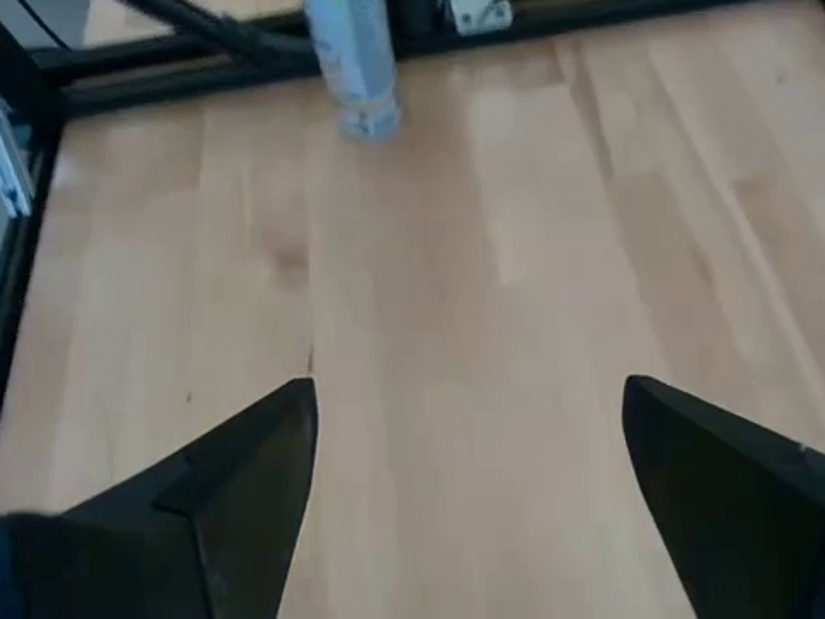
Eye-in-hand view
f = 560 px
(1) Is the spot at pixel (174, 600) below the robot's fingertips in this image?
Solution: Yes.
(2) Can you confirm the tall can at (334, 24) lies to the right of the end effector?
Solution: no
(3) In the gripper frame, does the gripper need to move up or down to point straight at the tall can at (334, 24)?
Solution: Go up.
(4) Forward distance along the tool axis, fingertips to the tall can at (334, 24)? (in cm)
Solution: Looks like 32.4 centimetres.
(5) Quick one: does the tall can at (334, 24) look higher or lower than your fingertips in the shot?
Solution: The tall can at (334, 24) is higher in the shot.
